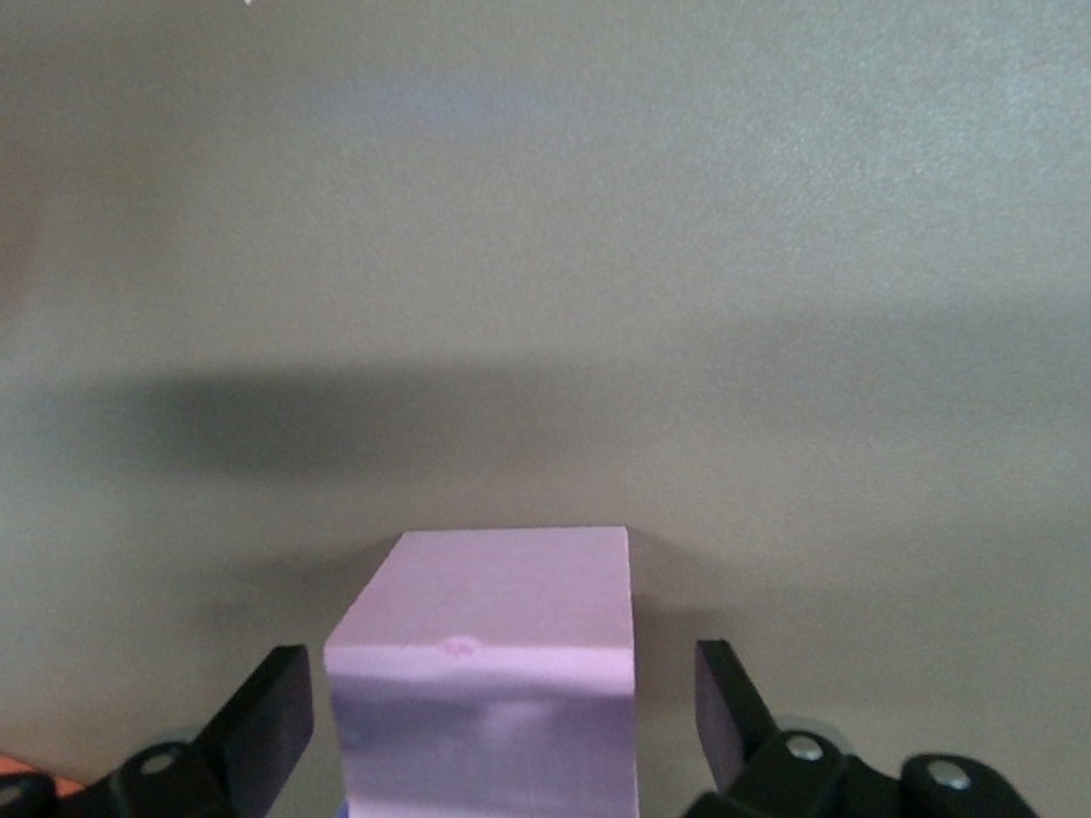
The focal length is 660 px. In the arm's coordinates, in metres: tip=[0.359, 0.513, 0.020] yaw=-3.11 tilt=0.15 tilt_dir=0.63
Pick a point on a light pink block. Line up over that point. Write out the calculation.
Light pink block: at (495, 682)
Spot straight below the gripper: (506, 651)
Gap right in the image ~ 0.006 m
Gap up in the image ~ 0.020 m (measured parallel to the ground, though from here the point appears below the landing spot)
Image right, in the arm's axes = (cos(yaw), sin(yaw)) = (cos(-3.11), sin(-3.11)) = (-1.000, -0.032)
Image up, in the arm's axes = (-sin(yaw), cos(yaw)) = (0.032, -1.000)
Move = gap right * image right + gap up * image up = 0.006 * (-1.000, -0.032) + 0.020 * (0.032, -1.000) = (-0.005, -0.020) m
Goal = tip + move = (0.359, 0.513) + (-0.005, -0.020) = (0.354, 0.493) m
Distance to move = sqrt((-0.005)**2 + (-0.020)**2) = 0.021 m
Lined up already (within 0.02 m)? 0.021 >= 0.02, so no
